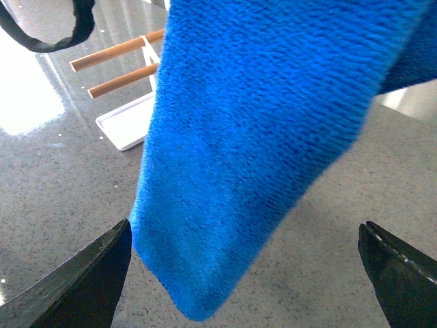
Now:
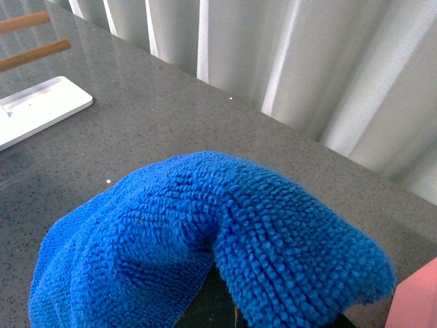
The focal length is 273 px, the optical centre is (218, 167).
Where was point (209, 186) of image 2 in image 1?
moved
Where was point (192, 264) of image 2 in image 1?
moved
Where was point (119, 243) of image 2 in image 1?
moved
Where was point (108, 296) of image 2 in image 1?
moved
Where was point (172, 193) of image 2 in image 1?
moved
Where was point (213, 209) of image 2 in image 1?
moved
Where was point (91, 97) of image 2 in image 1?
hidden
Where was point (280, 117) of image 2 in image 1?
[408, 110]
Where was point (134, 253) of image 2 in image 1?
moved
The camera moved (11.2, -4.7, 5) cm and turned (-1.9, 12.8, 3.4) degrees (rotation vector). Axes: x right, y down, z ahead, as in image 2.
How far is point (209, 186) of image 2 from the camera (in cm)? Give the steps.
Match in image 1: it moved, so can't triangulate
Estimated depth ≈ 7.3 cm
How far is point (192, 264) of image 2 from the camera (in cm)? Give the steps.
Match in image 1: it moved, so can't triangulate
Estimated depth ≈ 8.6 cm
